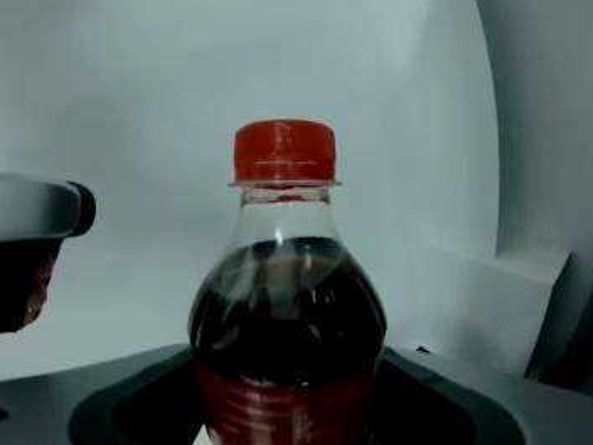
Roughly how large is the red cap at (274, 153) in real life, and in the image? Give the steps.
Physical span ≈ 2.7 cm
Edge pixels: (235, 153), (334, 153)
Span in pixels = 334 - 235 = 99 px
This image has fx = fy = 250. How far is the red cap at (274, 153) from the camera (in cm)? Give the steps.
Distance from the camera = focal length * physical span / span in pixels = 250 * 2.7 / 99 = 6.8 cm
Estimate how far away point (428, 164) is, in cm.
39.8
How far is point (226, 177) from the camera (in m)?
0.295
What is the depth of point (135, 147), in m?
0.241
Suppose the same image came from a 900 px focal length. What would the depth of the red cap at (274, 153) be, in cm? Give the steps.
Distance from the camera = focal length * physical span / span in pixels = 900 * 2.7 / 99 = 24.5 cm
